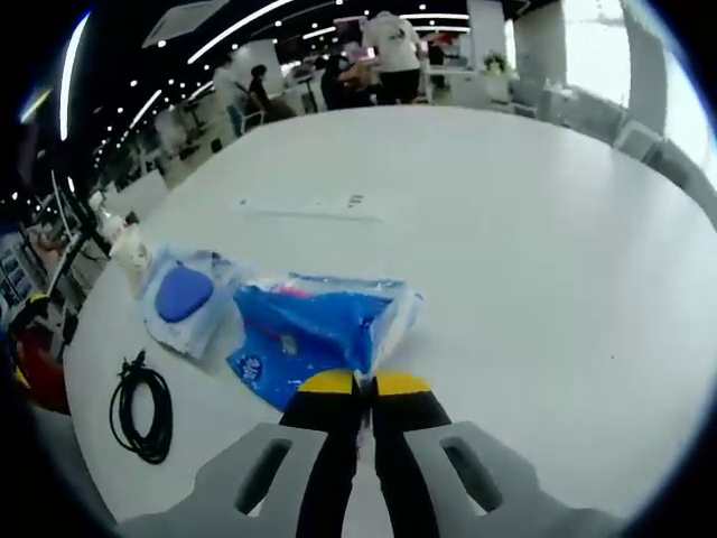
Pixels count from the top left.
How far does the point at column 383, row 101 lie from the point of view of this shot? In cm, please.

I'd say 184.7 cm.

The point at column 441, row 191 or the point at column 276, row 432: which one is nearer the camera?

It looks like the point at column 276, row 432 is nearer.

What's the distance from my viewpoint to the point at column 342, row 318? In cm, please.

It's about 12.2 cm away.

